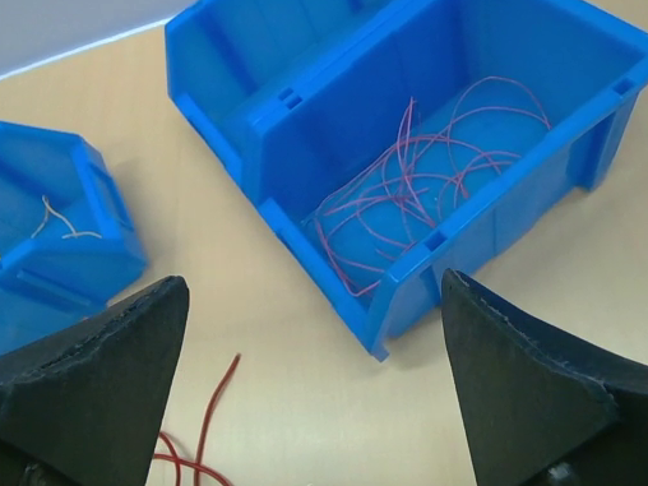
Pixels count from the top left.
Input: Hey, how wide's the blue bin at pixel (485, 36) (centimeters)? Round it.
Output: roughly 17 centimeters
